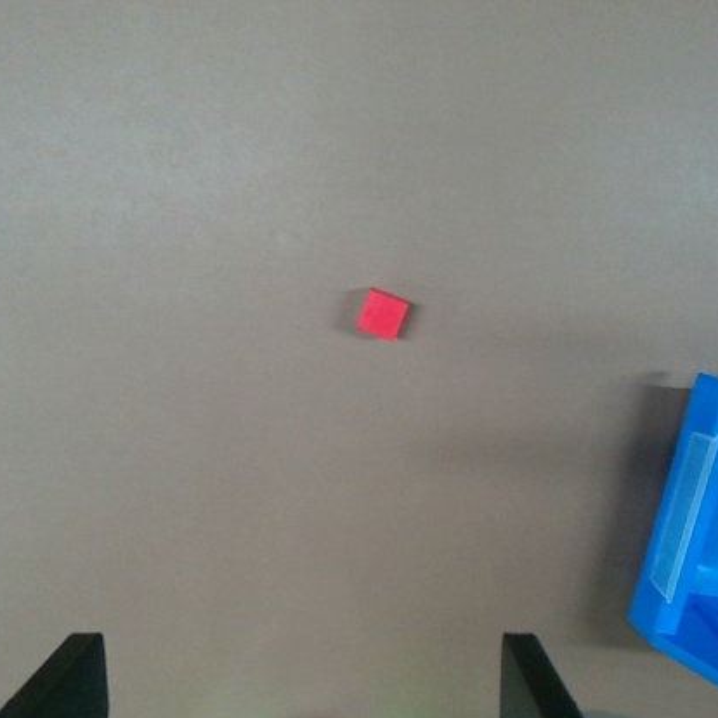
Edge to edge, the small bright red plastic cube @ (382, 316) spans 1.5 inches.
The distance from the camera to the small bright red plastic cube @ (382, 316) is 23.4 inches.
